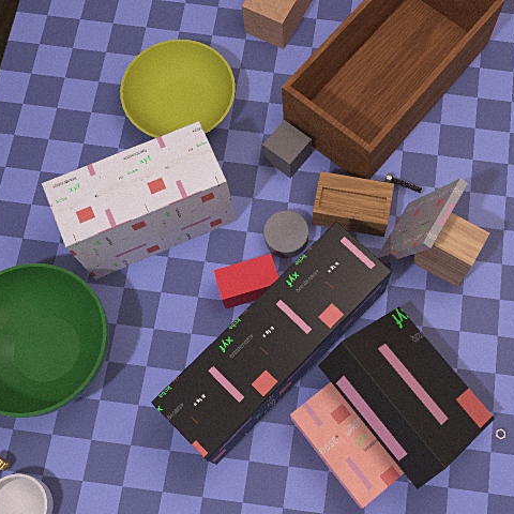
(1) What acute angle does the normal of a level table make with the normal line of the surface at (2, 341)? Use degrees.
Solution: 32°.
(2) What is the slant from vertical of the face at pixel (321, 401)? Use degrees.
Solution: 90°.
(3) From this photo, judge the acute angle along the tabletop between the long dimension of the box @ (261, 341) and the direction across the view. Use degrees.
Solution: 45°.
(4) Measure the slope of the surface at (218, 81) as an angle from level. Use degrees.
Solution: 45°.
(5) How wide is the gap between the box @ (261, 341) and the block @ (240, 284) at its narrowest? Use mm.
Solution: 5 mm.
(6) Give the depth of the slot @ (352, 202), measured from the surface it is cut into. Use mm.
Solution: 5 mm.
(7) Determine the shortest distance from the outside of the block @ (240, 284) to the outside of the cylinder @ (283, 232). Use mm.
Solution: 11 mm.
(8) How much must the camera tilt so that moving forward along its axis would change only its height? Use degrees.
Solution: 18°.
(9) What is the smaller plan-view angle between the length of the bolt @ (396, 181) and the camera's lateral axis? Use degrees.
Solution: 24°.
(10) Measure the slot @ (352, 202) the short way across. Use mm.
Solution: 24 mm.
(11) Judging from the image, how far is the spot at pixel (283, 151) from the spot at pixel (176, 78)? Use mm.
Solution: 174 mm.
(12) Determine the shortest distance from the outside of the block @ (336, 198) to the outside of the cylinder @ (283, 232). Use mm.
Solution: 8 mm.
